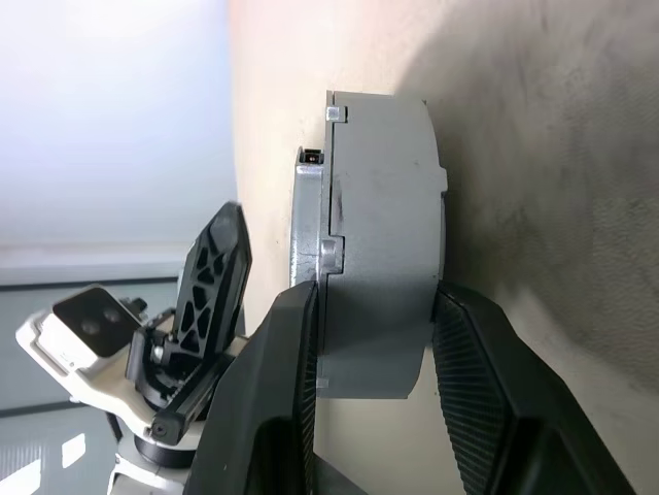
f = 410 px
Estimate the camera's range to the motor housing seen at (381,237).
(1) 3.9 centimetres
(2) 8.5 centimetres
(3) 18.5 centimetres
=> 2
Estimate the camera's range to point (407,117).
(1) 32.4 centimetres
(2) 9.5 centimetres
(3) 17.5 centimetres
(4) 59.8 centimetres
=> 2
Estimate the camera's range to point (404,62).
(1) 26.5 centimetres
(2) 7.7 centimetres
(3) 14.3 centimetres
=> 3
